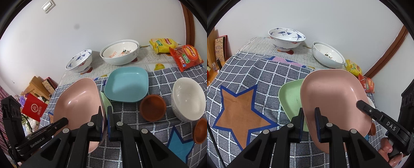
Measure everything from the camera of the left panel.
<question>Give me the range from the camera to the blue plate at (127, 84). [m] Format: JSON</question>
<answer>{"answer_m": 0.273}</answer>
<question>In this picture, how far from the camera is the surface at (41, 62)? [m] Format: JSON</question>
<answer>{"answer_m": 0.549}</answer>
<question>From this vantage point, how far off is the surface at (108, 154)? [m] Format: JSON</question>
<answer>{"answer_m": 0.158}</answer>
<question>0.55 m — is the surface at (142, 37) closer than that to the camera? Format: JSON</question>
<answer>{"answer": true}</answer>
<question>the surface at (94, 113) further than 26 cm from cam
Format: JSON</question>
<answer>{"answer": false}</answer>
